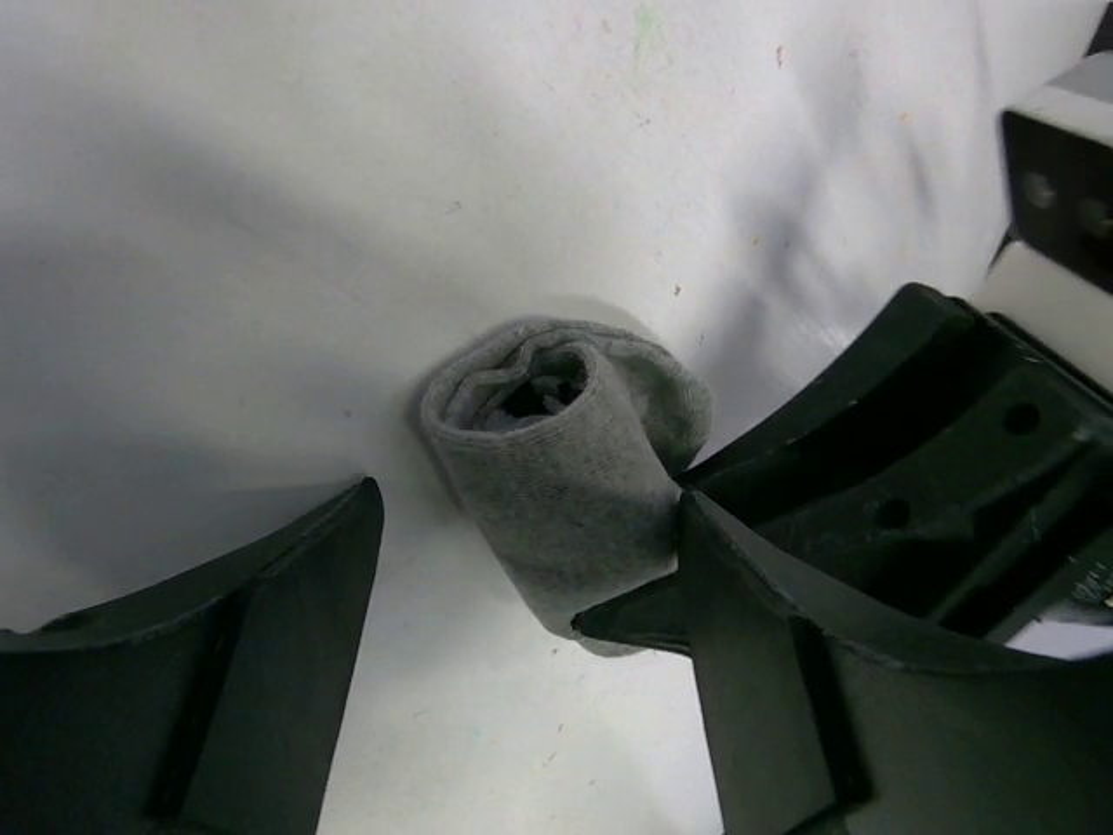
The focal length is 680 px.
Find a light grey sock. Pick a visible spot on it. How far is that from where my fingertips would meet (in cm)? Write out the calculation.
Where the fingertips would meet: at (526, 503), depth: about 14.9 cm
Light grey sock: at (562, 425), depth: about 14.1 cm
Ahead = object depth - fingertip depth = 14.1 - 14.9 = -0.8 cm
Right of the fingertips: about 0.8 cm
Down from the fingertips: about -1.7 cm
Distance = sqrt(ahead^2 + right^2 + down^2) = sqrt((-0.8)^2 + 0.8^2 + (-1.7)^2) = 2.0 cm
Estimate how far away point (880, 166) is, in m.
0.277
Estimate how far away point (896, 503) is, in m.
0.156
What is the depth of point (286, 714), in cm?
9.9
